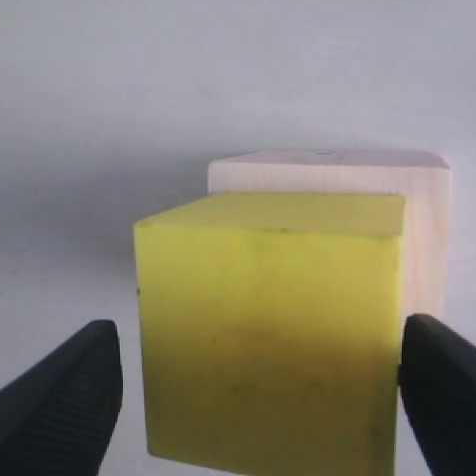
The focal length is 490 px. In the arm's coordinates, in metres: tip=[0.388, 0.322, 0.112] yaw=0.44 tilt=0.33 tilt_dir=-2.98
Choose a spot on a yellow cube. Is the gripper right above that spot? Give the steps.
Yellow cube: pixel (270, 335)
Going straight down, the gripper lands at: (260, 355)
Gap right in the image ~ 0.004 m
Gap up in the image ~ 0.011 m
Image right, in the arm's axes = (cos(yaw), sin(yaw)) = (cos(0.44), sin(0.44)) = (0.905, 0.426)
Image up, in the arm's axes = (-sin(yaw), cos(yaw)) = (-0.426, 0.905)
Move = gap right * image right + gap up * image up = 0.004 * (0.905, 0.426) + 0.011 * (-0.426, 0.905) = (-0.001, 0.012) m
New position = tip + move = (0.388, 0.322) + (-0.001, 0.012) = (0.387, 0.334) m
Distance to move = sqrt((-0.001)**2 + 0.012**2) = 0.012 m
Lined up (within 0.02 m)? 0.012 < 0.02, so yes
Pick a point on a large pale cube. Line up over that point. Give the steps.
Large pale cube: pixel (365, 190)
Going straight down, the gripper lands at: (260, 355)
Gap right in the image ~ 0.018 m
Gap up in the image ~ 0.033 m
Image right, in the arm's axes = (cos(yaw), sin(yaw)) = (cos(0.44), sin(0.44)) = (0.905, 0.426)
Image up, in the arm's axes = (-sin(yaw), cos(yaw)) = (-0.426, 0.905)
Move = gap right * image right + gap up * image up = 0.018 * (0.905, 0.426) + 0.033 * (-0.426, 0.905) = (0.002, 0.038) m
New position = tip + move = (0.388, 0.322) + (0.002, 0.038) = (0.390, 0.360) m
Distance to move = sqrt(0.002**2 + 0.038**2) = 0.038 m
Already lined up (within 0.02 m)? 0.038 >= 0.02, so no
